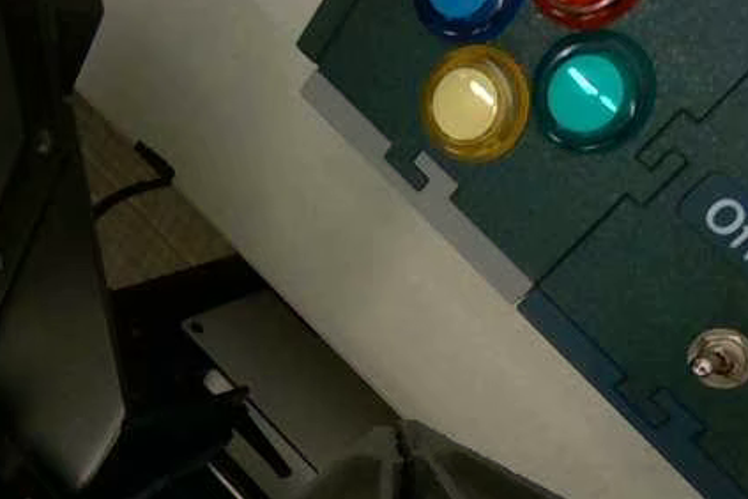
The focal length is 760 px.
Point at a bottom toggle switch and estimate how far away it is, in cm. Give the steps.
Location: (722, 358)
Edge pixels: (722, 328), (722, 388)
Size in the image = 388 - 328 = 60 px
Real size ≈ 1.7 cm
Distance = focal length × real size / size in the image = 760 × 1.7 / 60 = 21.5 cm
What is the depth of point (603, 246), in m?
0.215
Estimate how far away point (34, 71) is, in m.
0.272
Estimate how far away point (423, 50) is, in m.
0.227
